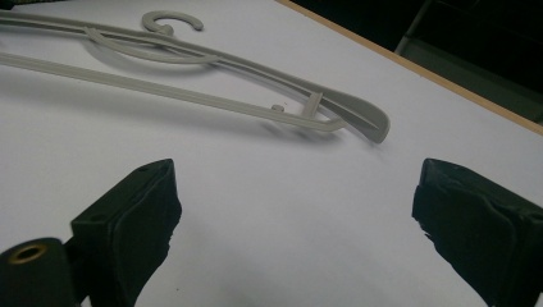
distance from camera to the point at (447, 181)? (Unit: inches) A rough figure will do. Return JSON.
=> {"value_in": 3}
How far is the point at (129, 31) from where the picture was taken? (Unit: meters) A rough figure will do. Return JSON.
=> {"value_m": 0.26}
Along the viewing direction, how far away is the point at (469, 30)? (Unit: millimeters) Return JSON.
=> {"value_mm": 1389}
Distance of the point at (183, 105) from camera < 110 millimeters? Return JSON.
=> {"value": false}
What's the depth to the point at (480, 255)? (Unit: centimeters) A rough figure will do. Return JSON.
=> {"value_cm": 7}
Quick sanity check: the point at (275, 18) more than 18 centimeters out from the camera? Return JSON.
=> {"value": true}
